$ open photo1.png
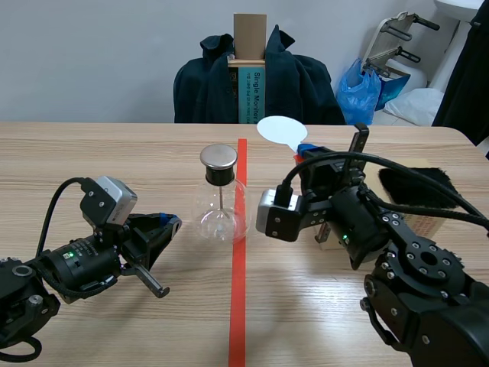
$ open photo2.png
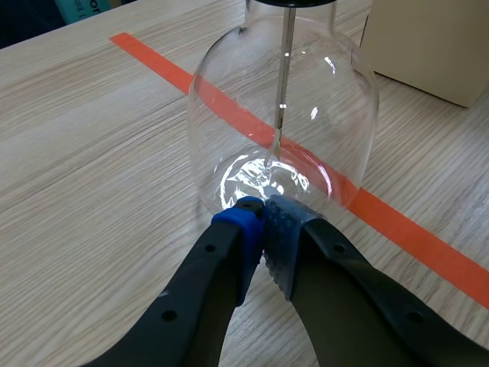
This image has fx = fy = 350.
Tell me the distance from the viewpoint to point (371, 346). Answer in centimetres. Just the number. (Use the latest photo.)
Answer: 7.0
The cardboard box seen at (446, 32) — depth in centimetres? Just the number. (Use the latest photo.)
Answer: 24.0
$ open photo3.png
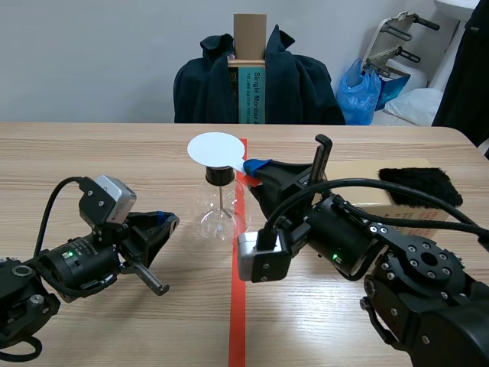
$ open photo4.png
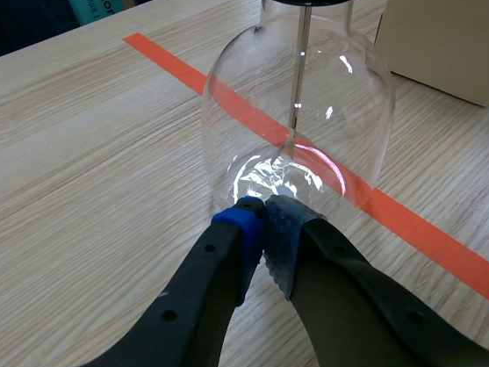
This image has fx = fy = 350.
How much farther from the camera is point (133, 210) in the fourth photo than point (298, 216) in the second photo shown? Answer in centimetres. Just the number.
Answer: 10.4
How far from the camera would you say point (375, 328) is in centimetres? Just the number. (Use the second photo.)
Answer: 6.8
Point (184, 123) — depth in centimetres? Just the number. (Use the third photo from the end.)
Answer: 25.9
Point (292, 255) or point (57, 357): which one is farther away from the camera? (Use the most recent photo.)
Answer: point (57, 357)
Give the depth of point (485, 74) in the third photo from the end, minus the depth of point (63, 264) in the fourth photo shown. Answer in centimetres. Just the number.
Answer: 5.2
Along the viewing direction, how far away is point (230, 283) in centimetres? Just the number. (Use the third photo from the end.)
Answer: 9.6
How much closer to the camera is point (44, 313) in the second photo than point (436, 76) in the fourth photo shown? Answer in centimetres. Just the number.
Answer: 9.7
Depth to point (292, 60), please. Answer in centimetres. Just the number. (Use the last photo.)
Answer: 13.0
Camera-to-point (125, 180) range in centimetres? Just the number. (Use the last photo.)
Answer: 22.6
